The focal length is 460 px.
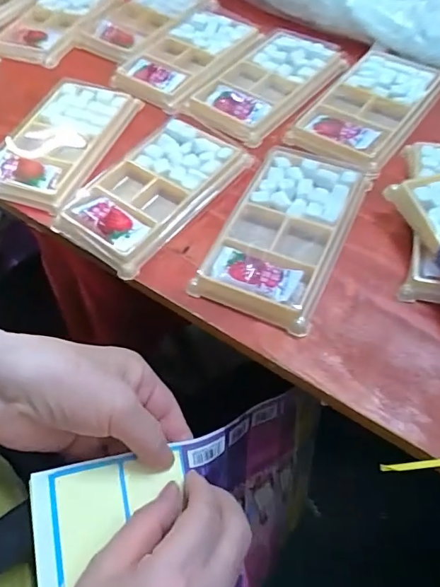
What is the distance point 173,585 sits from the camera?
0.708 feet

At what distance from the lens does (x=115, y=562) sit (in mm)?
239

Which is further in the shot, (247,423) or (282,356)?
(247,423)

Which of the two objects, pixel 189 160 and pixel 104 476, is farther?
pixel 189 160

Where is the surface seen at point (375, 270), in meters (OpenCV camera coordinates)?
(0.101, -0.015, 0.302)

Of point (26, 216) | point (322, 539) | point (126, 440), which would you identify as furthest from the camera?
point (322, 539)

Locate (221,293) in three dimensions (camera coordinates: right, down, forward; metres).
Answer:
(0.001, 0.000, 0.292)

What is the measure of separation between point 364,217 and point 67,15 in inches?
15.19

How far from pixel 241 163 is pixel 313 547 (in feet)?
2.482

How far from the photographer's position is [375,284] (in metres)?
0.297

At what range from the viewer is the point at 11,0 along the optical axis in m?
0.512

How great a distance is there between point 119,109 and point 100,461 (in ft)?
0.924

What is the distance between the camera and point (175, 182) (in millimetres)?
339

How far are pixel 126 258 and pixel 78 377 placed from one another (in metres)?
0.090

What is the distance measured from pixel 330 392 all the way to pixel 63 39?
427 mm

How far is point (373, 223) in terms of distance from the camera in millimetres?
326

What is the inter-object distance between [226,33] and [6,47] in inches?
8.68

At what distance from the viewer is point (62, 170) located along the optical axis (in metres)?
0.359

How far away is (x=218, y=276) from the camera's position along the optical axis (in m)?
0.298

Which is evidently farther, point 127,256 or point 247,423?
point 247,423

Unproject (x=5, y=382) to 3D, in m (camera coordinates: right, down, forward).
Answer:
(-0.112, 0.047, 0.243)

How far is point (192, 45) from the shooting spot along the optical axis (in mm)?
439

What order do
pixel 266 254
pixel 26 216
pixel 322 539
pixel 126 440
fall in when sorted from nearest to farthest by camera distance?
1. pixel 126 440
2. pixel 266 254
3. pixel 26 216
4. pixel 322 539
